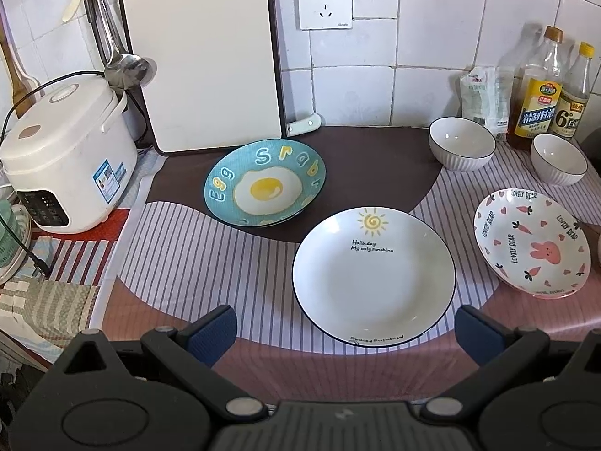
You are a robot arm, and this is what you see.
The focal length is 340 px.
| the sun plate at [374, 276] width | 20 cm |
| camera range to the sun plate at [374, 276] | 42 cm |
